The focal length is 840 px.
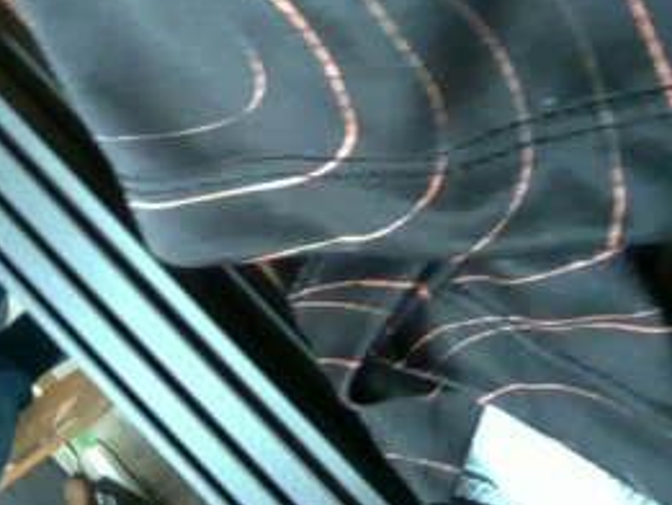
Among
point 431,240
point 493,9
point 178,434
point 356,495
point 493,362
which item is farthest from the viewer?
point 178,434

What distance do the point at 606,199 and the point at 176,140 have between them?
0.073 metres

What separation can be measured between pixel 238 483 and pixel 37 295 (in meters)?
0.070

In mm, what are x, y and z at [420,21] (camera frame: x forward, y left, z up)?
(106, -10, 28)

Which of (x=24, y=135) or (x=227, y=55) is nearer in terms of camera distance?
(x=227, y=55)

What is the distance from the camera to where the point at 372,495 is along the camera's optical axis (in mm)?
184

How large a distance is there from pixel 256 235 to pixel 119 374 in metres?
0.078

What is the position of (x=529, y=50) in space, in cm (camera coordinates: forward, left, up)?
(11.0, -2.3, 2.5)

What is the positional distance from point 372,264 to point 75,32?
6.9 centimetres

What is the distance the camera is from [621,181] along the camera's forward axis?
0.368 ft

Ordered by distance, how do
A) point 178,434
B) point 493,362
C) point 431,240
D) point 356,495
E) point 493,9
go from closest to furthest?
point 493,9
point 431,240
point 493,362
point 356,495
point 178,434

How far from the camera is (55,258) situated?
19.6cm

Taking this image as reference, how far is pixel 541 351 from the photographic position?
0.149 m

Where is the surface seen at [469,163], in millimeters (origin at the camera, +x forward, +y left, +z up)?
(120, -18, 12)

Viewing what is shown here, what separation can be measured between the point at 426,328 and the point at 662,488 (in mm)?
44

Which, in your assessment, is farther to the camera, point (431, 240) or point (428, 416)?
point (428, 416)

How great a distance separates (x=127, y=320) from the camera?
7.60 inches

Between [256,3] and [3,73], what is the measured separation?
0.270 feet

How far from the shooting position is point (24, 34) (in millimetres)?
174

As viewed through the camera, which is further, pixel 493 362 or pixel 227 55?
pixel 493 362

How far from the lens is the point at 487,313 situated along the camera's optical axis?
15.1 centimetres

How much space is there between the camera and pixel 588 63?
0.353 ft

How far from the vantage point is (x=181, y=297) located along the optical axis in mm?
178
